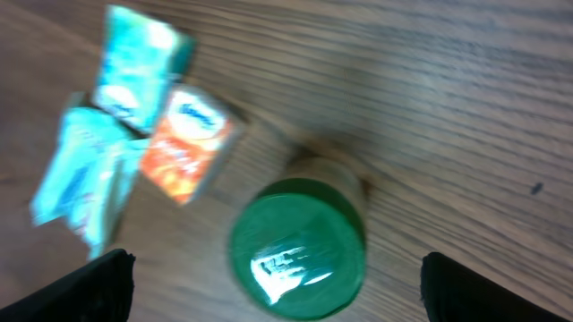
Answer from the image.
<question>Pulling a string tight with the small teal packet seen at 148,49 as the anchor and the green-lidded jar as the far end, which way does it stretch in the image, left or right?</question>
<answer>Right</answer>
<question>If the green-lidded jar and the small teal packet seen at 148,49 were packed in a box in reverse order from how the photo shows them, which side would the green-lidded jar be on, left or right?</question>
<answer>Left</answer>
<question>If the lens is focused on the green-lidded jar, should I tell the photographer to turn the focus nearer or farther to sharpen the orange packet seen at 198,130?</question>
<answer>Farther</answer>
<question>Reading the picture upward from its lower edge, which comes last, the orange packet seen at 198,130 or the green-lidded jar?</question>
<answer>The orange packet</answer>
